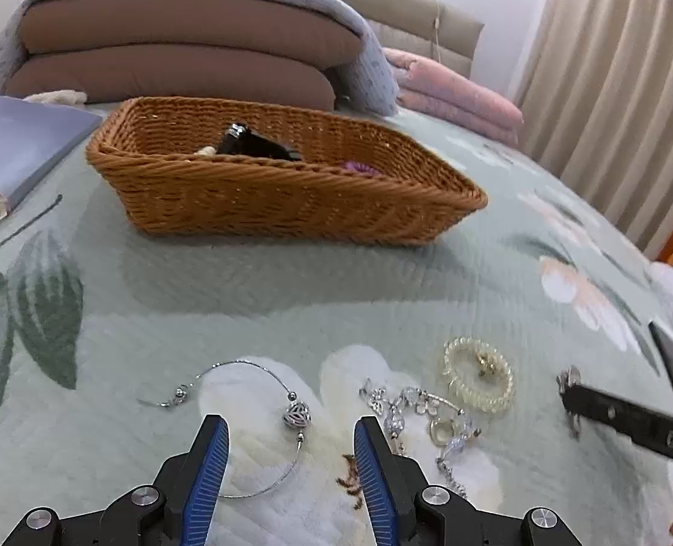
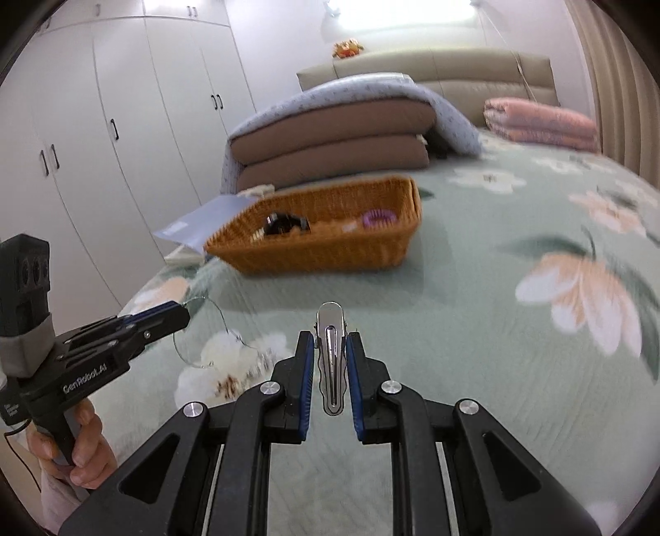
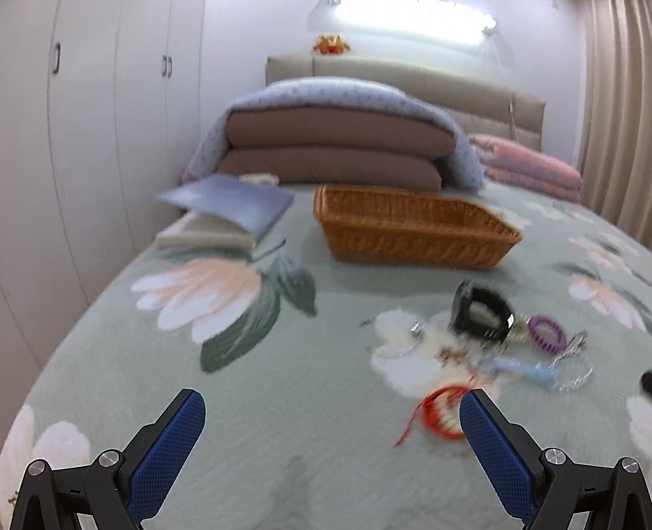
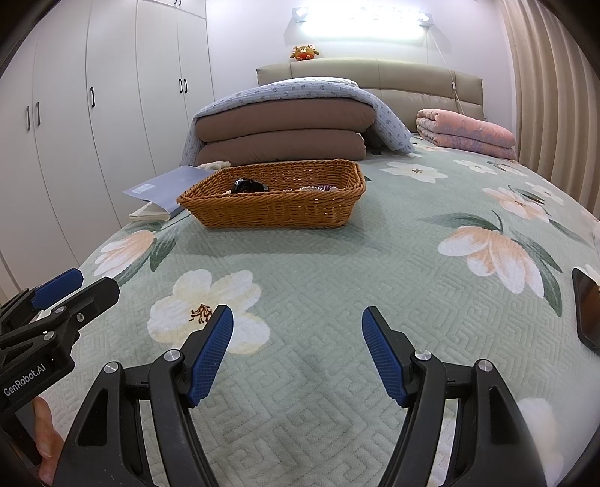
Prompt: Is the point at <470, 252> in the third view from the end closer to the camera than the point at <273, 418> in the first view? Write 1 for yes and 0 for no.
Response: 0

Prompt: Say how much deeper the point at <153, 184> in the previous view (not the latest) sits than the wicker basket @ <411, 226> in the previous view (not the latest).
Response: 105.9 centimeters

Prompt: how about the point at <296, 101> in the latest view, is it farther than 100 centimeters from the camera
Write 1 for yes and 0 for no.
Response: 0

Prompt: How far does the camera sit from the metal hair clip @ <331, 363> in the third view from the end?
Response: 12.0 centimeters

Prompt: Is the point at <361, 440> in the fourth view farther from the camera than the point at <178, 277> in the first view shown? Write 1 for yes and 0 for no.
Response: 0

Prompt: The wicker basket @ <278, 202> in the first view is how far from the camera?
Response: 22.3 centimeters

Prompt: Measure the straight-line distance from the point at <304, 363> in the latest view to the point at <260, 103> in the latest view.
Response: 75.3 centimeters

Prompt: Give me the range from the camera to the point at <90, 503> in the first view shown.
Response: 8.7 centimeters

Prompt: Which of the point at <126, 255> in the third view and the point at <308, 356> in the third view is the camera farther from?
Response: the point at <126, 255> in the third view

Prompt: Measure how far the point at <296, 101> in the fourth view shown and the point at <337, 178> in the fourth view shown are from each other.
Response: 41.0 centimeters

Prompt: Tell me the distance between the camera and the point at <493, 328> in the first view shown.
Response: 24.4 centimeters

